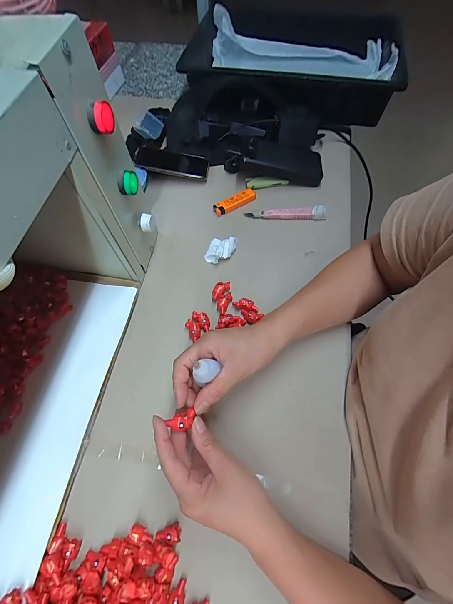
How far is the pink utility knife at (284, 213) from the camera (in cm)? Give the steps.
Edges: (243, 213), (325, 213)
True size parallel to the image plane ~ 14.4 cm
Size in the image = 325 - 243 = 82 px
Focal length ~ 280 px
Depth = focal length * true size / size in the image = 280 * 14.4 / 82 = 49.2 cm
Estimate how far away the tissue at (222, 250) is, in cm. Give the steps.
Edges: (207, 250), (235, 250)
True size parallel to the image plane ~ 4.6 cm
Size in the image = 235 - 207 = 28 px
Depth = focal length * true size / size in the image = 280 * 4.6 / 28 = 46.0 cm
